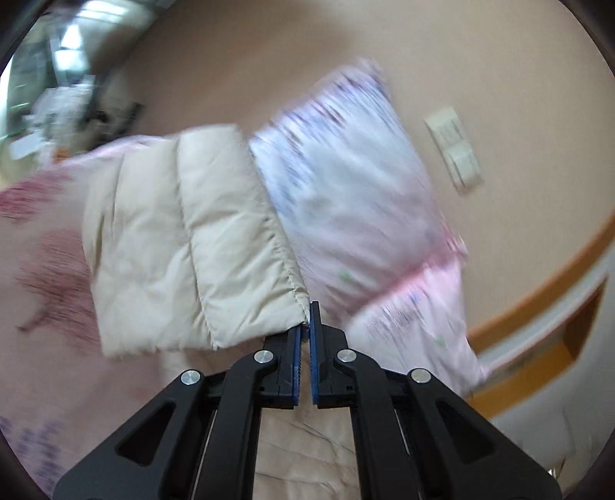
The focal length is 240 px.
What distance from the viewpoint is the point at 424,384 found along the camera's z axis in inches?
2.30

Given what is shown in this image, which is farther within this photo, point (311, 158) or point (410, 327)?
point (410, 327)

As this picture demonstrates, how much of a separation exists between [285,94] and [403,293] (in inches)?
19.82

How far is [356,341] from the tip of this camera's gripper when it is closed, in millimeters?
447

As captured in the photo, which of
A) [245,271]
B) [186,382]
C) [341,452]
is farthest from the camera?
[341,452]

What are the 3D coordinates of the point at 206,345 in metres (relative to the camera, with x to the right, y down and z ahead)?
(-0.050, 0.047, 0.106)

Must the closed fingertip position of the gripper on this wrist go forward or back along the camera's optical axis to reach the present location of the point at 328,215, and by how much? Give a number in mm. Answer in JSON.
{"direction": "forward", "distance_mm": 279}

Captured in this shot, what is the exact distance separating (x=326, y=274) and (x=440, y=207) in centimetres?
32.8

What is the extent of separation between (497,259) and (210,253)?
29.44 inches

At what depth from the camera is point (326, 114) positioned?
1.260ft

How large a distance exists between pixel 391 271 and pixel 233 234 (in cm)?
42.5

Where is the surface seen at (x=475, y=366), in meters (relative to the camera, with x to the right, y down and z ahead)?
(0.529, 0.364, 0.555)

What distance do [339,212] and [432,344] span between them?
1.251ft

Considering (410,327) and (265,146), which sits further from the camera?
(410,327)

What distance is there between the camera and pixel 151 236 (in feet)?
0.412

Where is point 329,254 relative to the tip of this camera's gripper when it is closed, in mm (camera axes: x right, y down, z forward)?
(39, -29, 299)

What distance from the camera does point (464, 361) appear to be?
495 millimetres

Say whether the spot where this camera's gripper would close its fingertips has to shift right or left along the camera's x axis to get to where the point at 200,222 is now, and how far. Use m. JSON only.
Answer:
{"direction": "left", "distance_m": 0.060}

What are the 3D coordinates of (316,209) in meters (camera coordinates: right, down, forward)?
(0.015, -0.070, 0.403)

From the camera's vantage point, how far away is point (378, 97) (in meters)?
0.381

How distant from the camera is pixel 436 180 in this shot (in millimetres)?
480

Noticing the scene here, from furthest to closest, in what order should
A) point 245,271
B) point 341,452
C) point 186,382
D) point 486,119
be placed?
point 486,119 > point 341,452 > point 245,271 > point 186,382

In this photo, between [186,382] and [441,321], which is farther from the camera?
[441,321]

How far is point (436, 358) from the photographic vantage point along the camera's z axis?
0.489m

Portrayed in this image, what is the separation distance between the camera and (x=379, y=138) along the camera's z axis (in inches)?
15.18

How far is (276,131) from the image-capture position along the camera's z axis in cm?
39.9

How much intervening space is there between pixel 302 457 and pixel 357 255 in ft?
1.160
